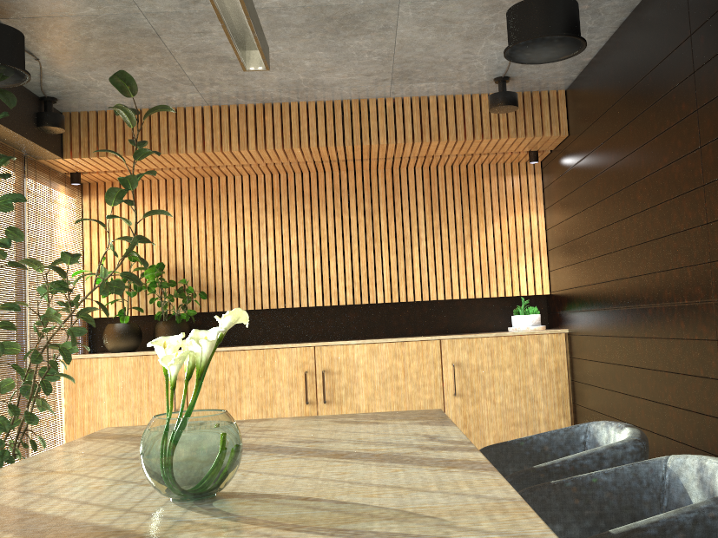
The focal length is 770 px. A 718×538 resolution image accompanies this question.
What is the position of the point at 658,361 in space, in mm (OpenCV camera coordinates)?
(2024, 625, 5143)

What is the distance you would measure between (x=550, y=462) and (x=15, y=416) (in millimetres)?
4426

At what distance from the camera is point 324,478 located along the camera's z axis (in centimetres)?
242

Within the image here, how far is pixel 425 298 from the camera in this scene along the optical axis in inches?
318

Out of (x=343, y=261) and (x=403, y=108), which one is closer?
(x=403, y=108)

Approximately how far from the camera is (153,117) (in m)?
7.10

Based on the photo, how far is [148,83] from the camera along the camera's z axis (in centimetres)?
642

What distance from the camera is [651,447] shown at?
536cm

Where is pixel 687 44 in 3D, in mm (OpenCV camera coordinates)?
(1923, -1315, 4442)

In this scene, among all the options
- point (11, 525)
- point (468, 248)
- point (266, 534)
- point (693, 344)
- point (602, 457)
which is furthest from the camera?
point (468, 248)

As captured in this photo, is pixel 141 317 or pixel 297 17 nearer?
pixel 297 17

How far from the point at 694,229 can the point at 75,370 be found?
18.7 feet

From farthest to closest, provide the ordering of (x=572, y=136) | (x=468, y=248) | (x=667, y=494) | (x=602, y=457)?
(x=468, y=248), (x=572, y=136), (x=602, y=457), (x=667, y=494)

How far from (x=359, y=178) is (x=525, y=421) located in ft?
9.92

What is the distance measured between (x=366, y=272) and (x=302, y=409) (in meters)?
1.71

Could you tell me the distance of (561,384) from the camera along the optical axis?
7.41 meters

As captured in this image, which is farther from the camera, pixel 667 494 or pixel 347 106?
pixel 347 106

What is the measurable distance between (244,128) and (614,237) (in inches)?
134

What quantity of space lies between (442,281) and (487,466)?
5.68 meters

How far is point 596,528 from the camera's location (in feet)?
8.17

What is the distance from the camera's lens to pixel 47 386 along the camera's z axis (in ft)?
18.3

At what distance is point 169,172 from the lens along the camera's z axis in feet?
25.8

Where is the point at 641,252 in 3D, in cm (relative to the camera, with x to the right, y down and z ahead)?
(199, -12, 536)
